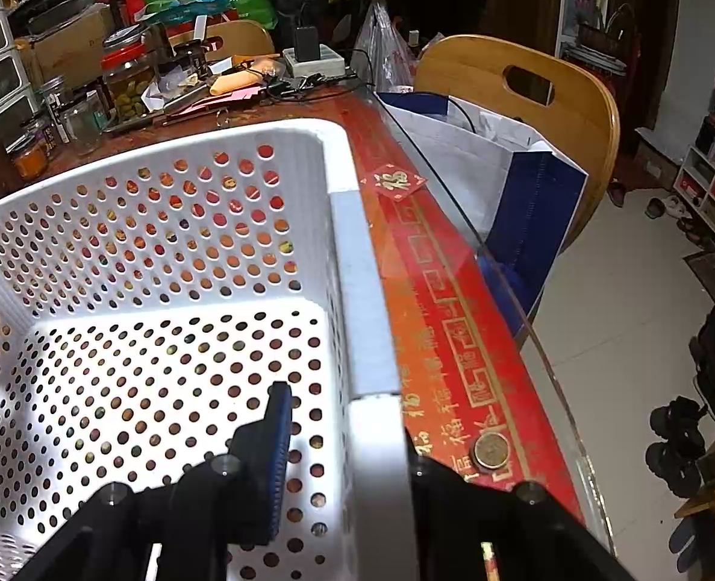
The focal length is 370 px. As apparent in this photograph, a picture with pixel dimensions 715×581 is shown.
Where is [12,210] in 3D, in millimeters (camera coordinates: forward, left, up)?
(140, 196, 48)

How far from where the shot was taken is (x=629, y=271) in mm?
1335

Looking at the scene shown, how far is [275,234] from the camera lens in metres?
0.184

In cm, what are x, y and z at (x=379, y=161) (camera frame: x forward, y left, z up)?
(37.6, -2.5, 13.6)

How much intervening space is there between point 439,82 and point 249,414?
2.095 ft

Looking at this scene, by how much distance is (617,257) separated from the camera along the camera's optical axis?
138.7 cm

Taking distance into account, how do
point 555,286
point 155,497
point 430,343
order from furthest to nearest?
point 555,286
point 430,343
point 155,497

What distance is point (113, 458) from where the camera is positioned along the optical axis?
15.3cm

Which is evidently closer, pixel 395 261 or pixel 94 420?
pixel 94 420

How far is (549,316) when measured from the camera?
3.934 feet

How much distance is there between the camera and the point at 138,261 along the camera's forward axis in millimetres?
182

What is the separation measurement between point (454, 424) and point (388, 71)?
0.737m

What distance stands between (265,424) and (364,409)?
0.039 metres

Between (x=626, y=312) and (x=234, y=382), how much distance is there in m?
1.531

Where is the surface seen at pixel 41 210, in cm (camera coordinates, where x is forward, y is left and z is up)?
(14.5, 17.2, 4.6)

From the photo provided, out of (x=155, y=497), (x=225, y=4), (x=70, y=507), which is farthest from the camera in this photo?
(x=225, y=4)

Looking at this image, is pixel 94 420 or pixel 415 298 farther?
pixel 415 298

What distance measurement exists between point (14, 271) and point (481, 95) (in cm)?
66.3

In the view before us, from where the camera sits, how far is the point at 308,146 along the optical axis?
0.152 meters

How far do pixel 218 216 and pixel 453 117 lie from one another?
20.86 inches

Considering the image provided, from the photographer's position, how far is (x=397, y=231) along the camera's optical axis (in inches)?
11.91

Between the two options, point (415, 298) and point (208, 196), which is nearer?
point (208, 196)

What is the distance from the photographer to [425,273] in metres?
0.272
